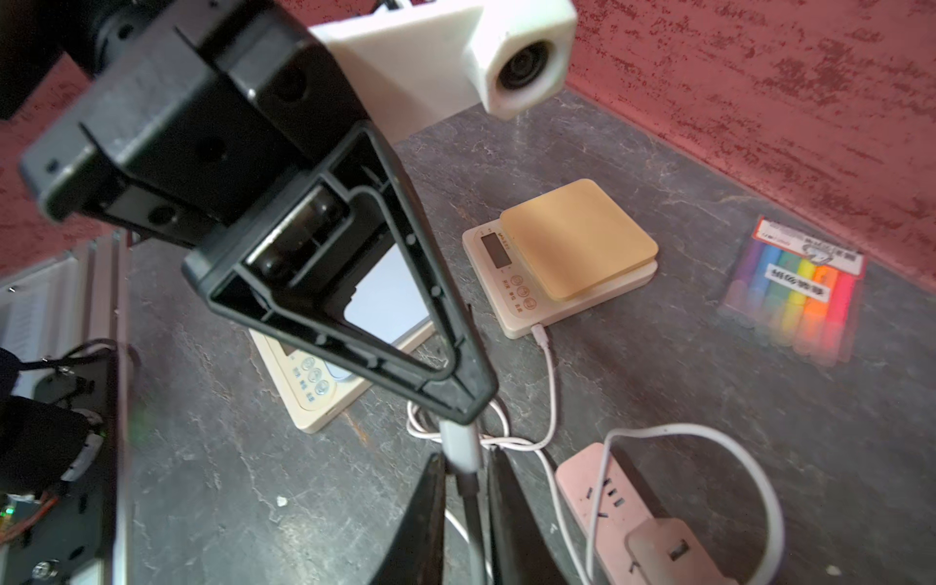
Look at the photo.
Q1. Looking at the picture, what's the actual width of the tan platform (millimetres)?
A1. Maybe 127 millimeters.

Q2. Who's farther from the camera here, the tan platform or the grey charging plug?
A2. The tan platform, I'd say.

Q3. Give the depth of the pink power strip relative to the camera. Report lengths in millimetres.
A3. It's 229 millimeters away.

